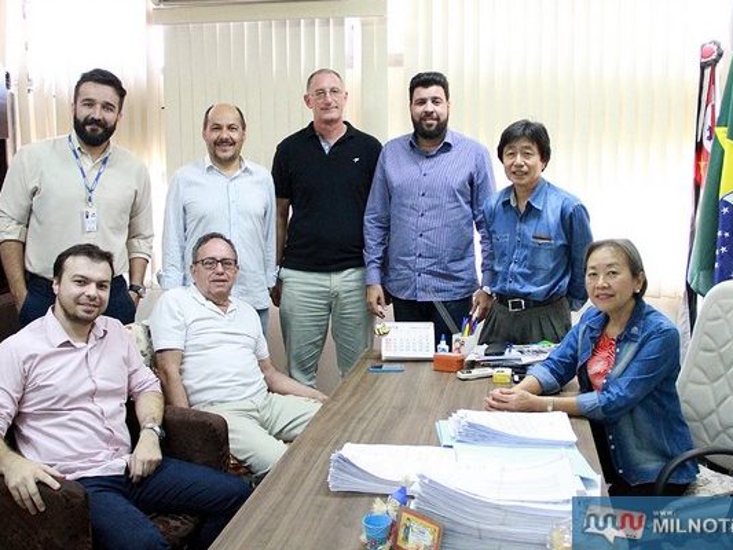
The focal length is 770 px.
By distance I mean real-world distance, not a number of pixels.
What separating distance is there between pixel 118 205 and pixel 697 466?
2.22 meters

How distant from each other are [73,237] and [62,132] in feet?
5.76

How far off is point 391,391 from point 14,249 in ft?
5.31

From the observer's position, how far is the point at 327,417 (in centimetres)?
200

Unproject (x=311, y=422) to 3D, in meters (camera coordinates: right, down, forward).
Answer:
(-0.14, 0.38, 1.95)

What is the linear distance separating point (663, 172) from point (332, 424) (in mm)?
2690

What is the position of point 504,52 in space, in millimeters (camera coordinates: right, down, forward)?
(711, -1148, 3969)

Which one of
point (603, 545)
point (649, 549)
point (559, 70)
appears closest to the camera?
point (603, 545)

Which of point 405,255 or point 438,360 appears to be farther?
point 405,255

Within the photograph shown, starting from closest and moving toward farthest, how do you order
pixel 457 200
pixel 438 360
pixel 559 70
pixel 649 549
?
pixel 649 549, pixel 438 360, pixel 457 200, pixel 559 70

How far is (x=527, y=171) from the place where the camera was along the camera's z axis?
2.70 meters

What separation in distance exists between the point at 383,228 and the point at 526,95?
1.25 meters

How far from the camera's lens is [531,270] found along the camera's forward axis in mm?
2722

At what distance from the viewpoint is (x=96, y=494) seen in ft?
6.66

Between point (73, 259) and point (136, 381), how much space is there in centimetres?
42

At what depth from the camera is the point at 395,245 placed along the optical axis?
326 cm

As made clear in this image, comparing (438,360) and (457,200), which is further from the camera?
(457,200)

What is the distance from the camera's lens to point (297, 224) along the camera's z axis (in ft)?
11.1

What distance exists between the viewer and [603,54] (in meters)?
3.88

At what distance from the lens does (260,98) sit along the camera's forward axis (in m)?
4.17

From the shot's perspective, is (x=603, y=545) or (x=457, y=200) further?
(x=457, y=200)

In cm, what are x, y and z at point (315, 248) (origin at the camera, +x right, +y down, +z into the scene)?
(-22, -12, 335)

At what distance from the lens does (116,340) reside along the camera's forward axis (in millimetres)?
2315
